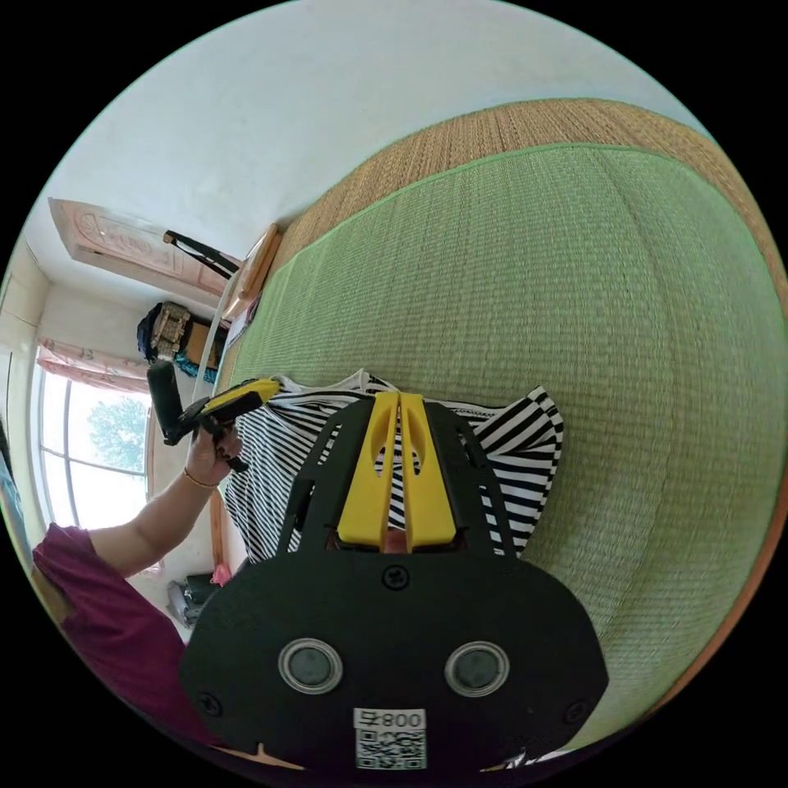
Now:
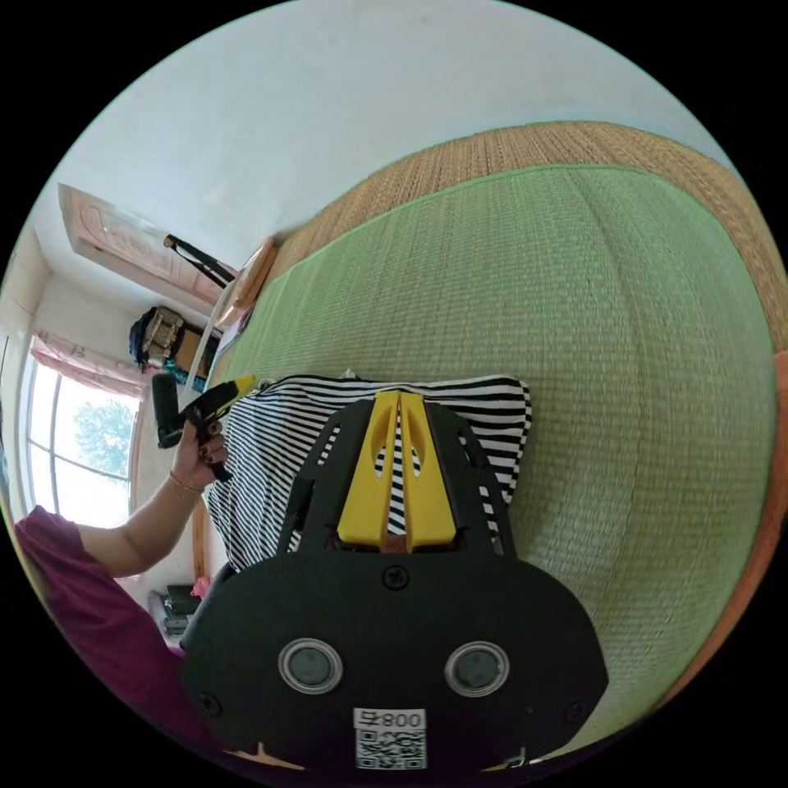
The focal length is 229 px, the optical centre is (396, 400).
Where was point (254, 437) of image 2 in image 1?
[268, 435]
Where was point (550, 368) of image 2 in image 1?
[584, 373]
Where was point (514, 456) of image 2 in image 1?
[547, 473]
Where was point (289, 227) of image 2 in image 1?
[292, 212]
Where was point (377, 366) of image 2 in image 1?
[394, 362]
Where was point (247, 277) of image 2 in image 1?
[251, 267]
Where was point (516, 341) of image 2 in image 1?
[548, 340]
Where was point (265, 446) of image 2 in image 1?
[279, 444]
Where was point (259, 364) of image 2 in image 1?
[268, 358]
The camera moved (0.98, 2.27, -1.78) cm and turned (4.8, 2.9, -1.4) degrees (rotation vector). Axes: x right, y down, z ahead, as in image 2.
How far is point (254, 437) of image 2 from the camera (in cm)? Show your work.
In image 1: (268, 435)
Lens distortion: too large to triangulate
Estimated depth: about 44.8 cm
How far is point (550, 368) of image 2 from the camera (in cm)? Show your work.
In image 1: (584, 373)
Lens distortion: too large to triangulate
Estimated depth: about 18.2 cm
